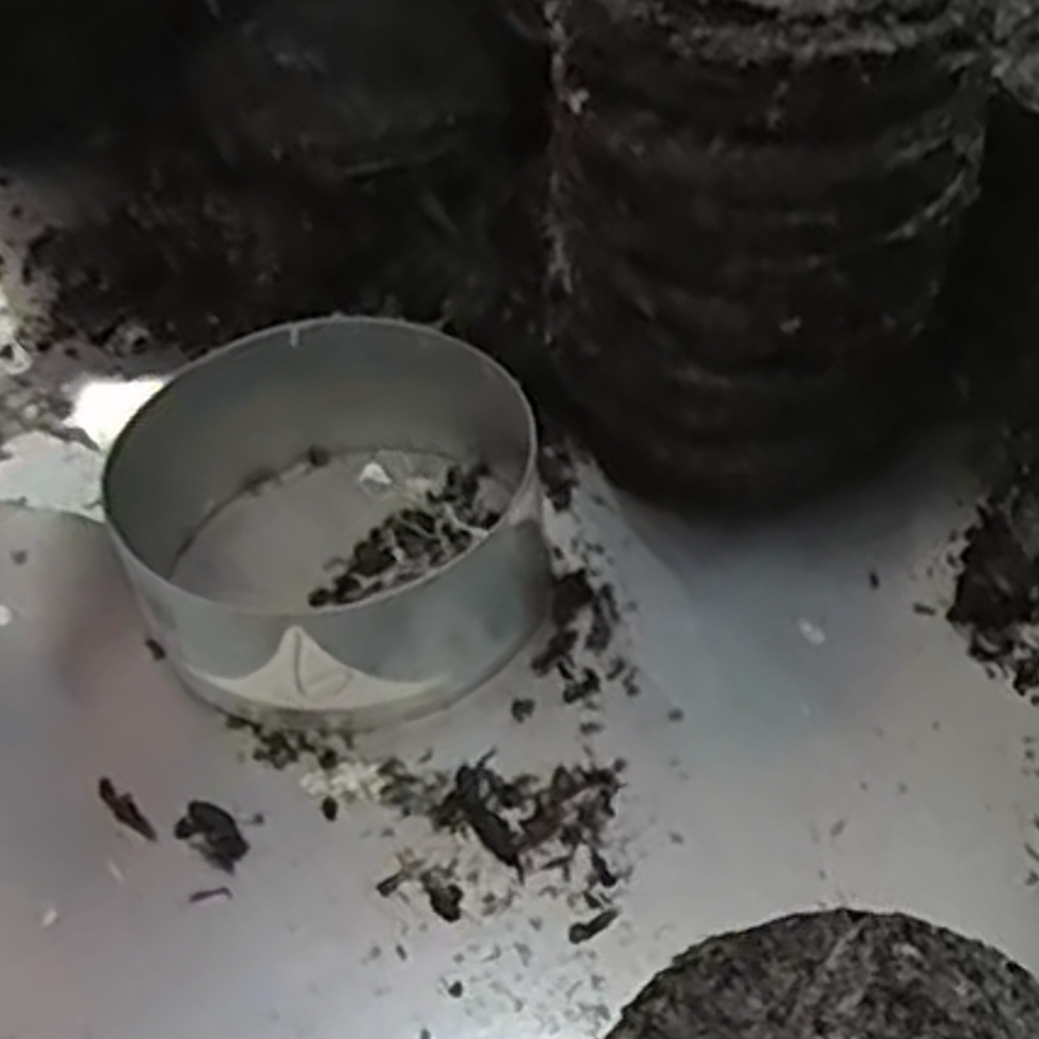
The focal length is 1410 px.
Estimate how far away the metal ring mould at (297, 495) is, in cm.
70.7
